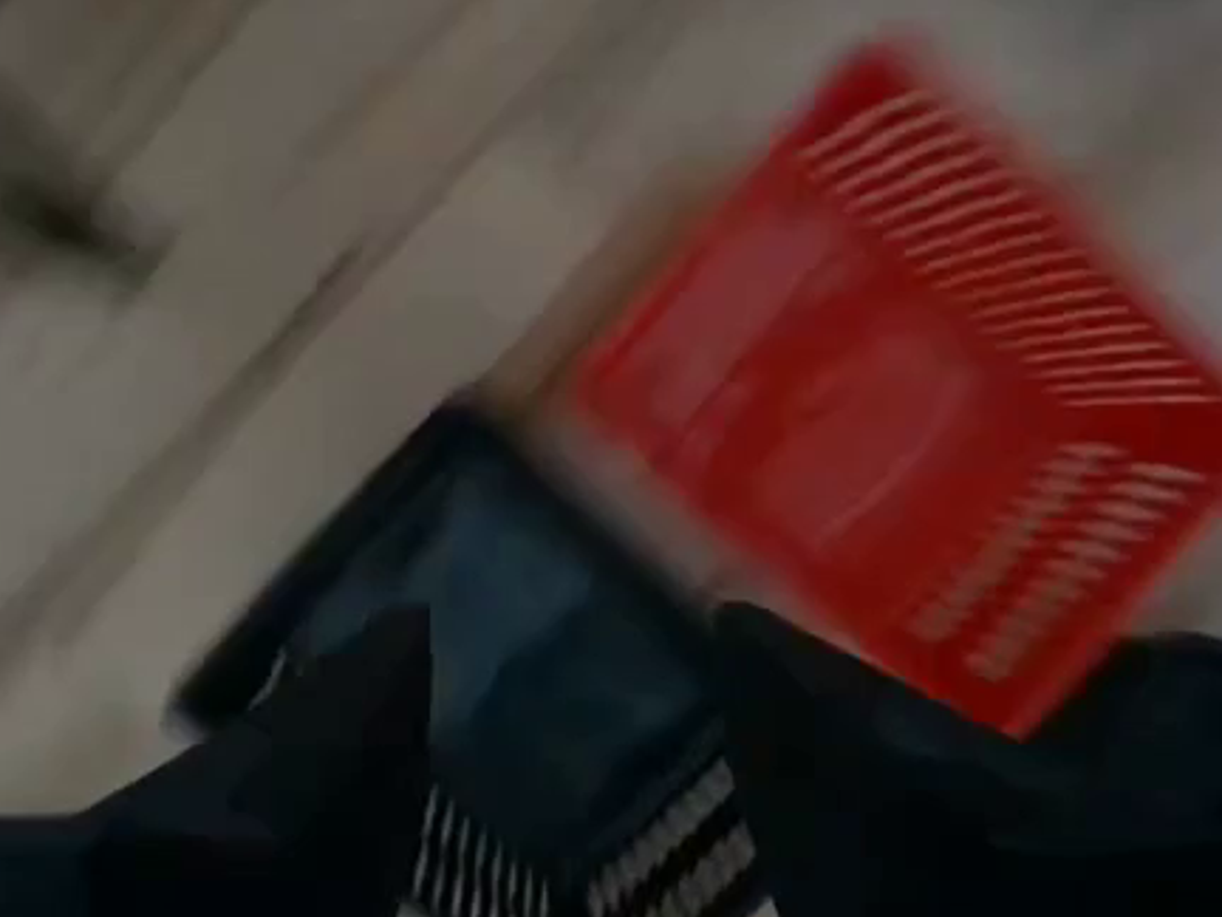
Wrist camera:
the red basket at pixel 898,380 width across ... 15.4 cm
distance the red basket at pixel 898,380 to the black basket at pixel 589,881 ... 18.8 cm
